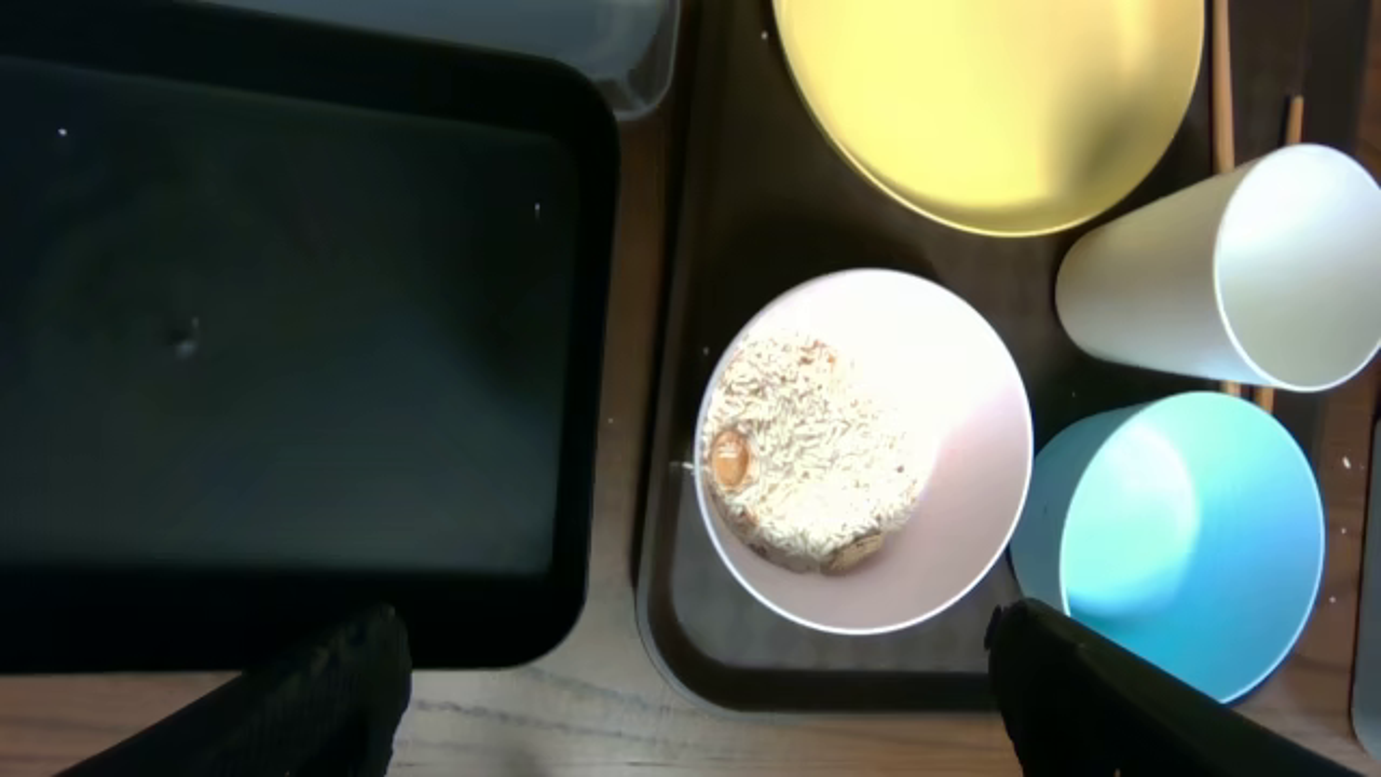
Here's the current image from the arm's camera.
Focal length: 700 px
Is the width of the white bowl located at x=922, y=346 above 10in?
No
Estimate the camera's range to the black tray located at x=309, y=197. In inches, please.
Maybe 9.2in.
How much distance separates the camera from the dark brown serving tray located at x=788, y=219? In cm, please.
26.8cm.
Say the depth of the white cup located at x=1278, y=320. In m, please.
The camera is 0.243m from the white cup located at x=1278, y=320.
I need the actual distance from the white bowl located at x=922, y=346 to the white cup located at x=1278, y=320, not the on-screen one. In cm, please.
12.1cm or so.
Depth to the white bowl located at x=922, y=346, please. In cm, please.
26.0cm, roughly.
